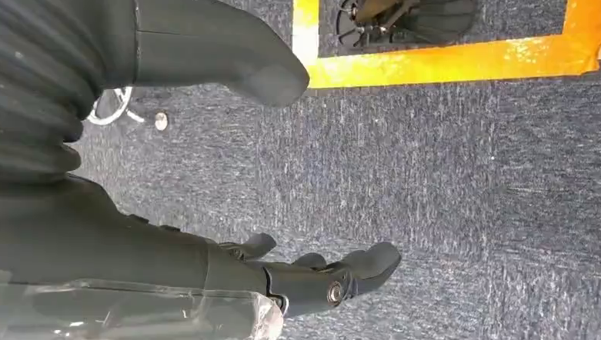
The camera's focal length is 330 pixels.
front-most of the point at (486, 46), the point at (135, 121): point at (486, 46)
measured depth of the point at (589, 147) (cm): 46
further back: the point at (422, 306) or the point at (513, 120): point at (422, 306)
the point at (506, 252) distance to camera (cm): 53
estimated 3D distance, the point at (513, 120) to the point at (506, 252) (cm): 21
